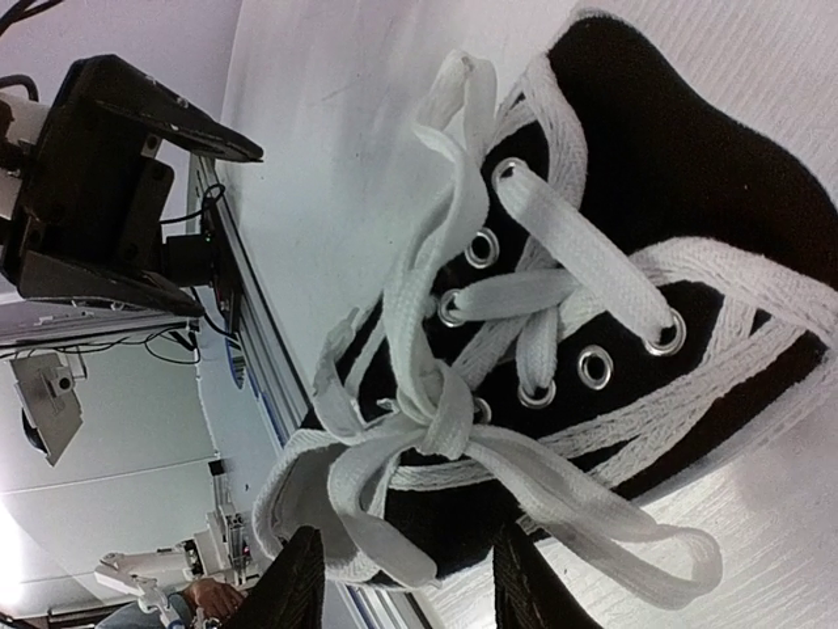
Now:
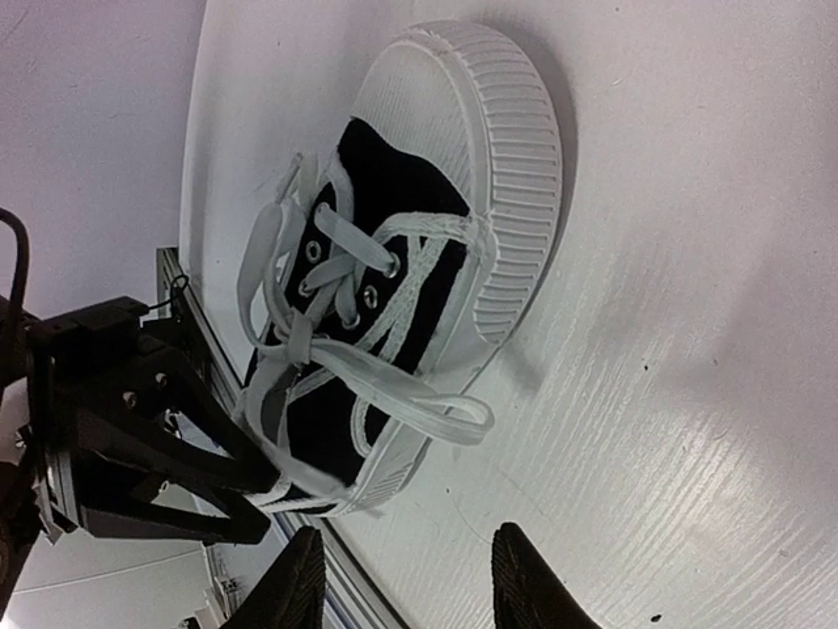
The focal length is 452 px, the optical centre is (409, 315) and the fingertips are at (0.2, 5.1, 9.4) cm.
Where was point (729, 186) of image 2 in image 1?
out of view
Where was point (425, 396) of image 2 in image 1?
[645, 536]
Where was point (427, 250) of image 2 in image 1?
[762, 338]
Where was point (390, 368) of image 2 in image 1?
[608, 498]
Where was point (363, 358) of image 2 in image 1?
[561, 472]
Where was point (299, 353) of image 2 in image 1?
[445, 445]
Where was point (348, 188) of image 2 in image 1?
[580, 146]
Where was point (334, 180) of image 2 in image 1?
[548, 120]
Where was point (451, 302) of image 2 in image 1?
[752, 426]
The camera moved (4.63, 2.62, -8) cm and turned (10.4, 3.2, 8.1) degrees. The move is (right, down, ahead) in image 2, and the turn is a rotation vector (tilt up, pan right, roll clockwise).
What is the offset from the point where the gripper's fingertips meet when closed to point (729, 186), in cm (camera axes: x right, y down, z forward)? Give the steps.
Match in image 1: out of view, so can't triangulate
Estimated depth ≈ 9.8 cm
Right of the camera ≈ 8.7 cm
Down from the camera ≈ -3.5 cm
From the fingertips = (right, down, depth) − fingertips = (8.7, -3.5, 9.8) − (0.2, 5.1, 9.4) = (8.5, -8.6, 0.4) cm
Between the fingers? no
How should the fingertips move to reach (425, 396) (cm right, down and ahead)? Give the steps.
Match in image 1: (645, 536)
Lens distortion: too large to triangulate
Estimated depth ≈ 15.4 cm
Right of the camera = (x − centre x) × depth / focal length = (425 − 409) × 15.4 / 452 = 0.5 cm
Down from the camera = (y − centre y) × depth / focal length = (396 − 315) × 15.4 / 452 = 2.8 cm
From the fingertips = (right, down, depth) − fingertips = (0.5, 2.8, 15.4) − (0.2, 5.1, 9.4) = (0.3, -2.3, 6.0) cm
Between the fingers? no
